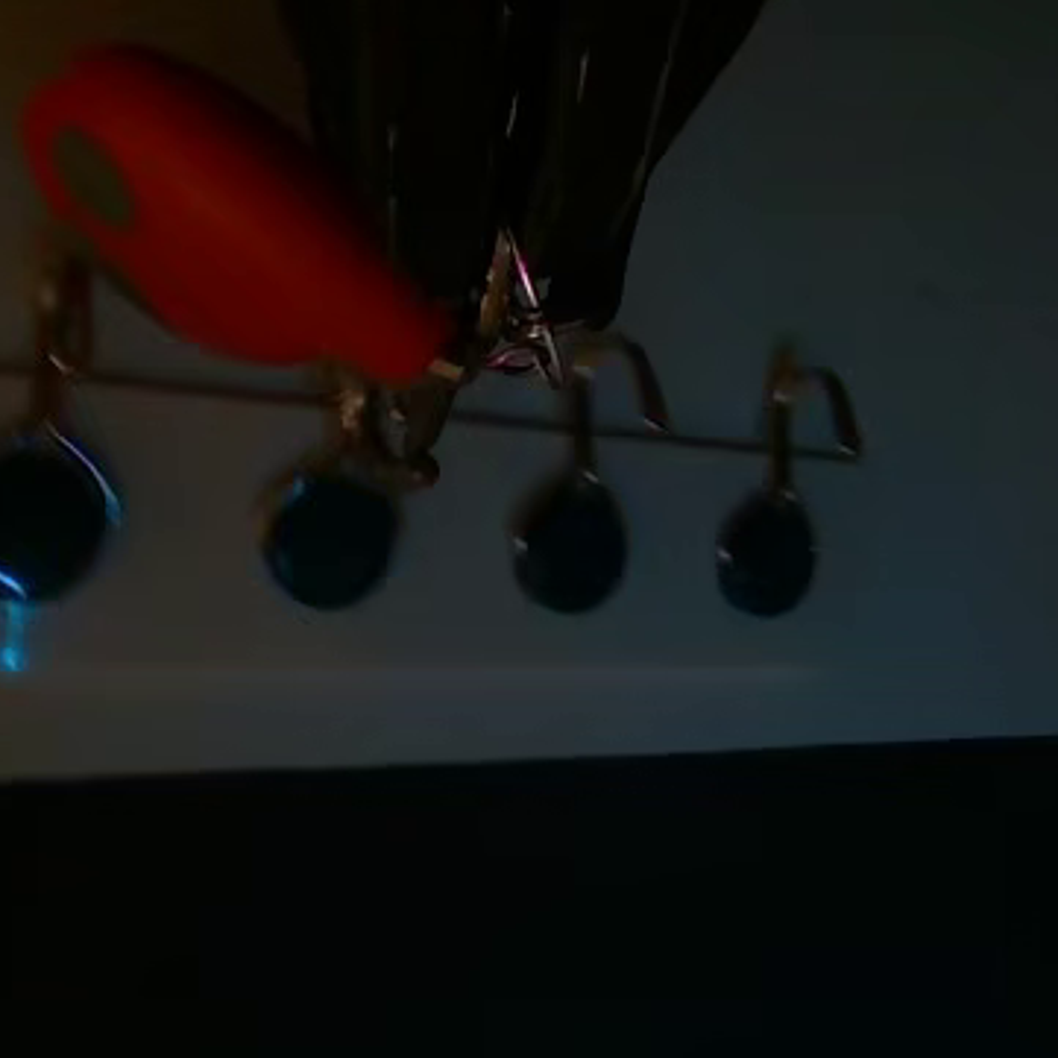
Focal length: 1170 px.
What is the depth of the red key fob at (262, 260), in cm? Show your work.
Real span ~ 3.8 cm
Endpoints: (69, 67), (382, 380)
Span in the image = sqrt((382 - 69)**2 + (380 - 67)**2) = 443 px
Depth = focal length * real span / span in the image = 1170 * 3.8 / 443 = 10.0 cm
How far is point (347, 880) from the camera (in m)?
0.159
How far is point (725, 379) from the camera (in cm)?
17.7
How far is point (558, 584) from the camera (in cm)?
16.5
